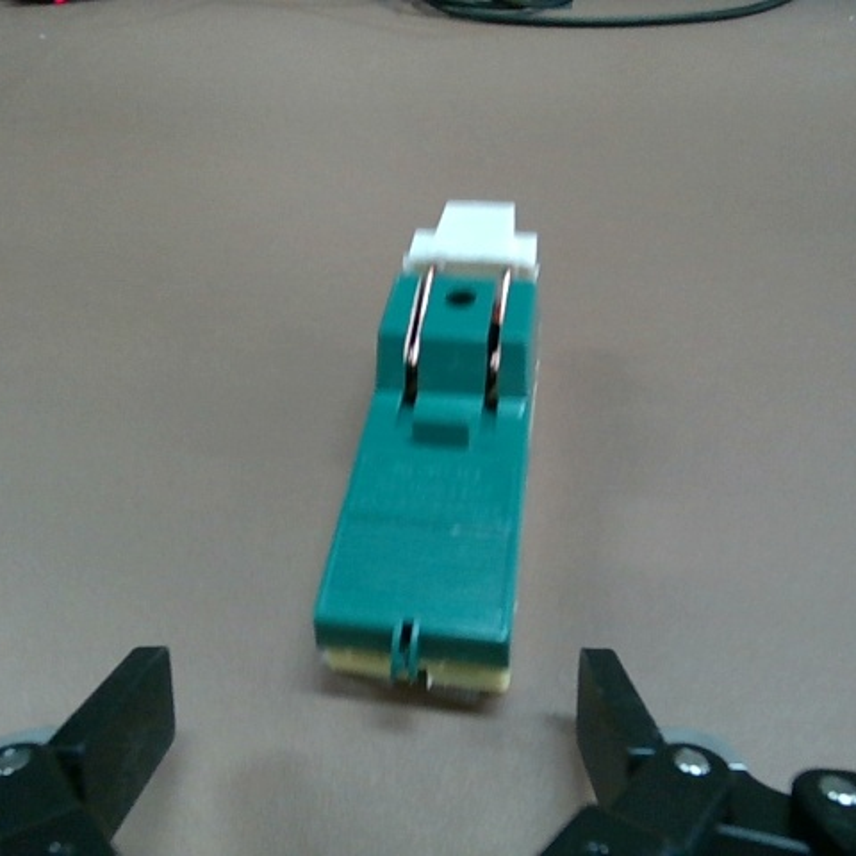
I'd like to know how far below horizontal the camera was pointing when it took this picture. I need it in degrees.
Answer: 47°
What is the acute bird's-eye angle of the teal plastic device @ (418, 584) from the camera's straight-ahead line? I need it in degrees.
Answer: 13°
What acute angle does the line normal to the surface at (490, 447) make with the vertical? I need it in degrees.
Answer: 0°
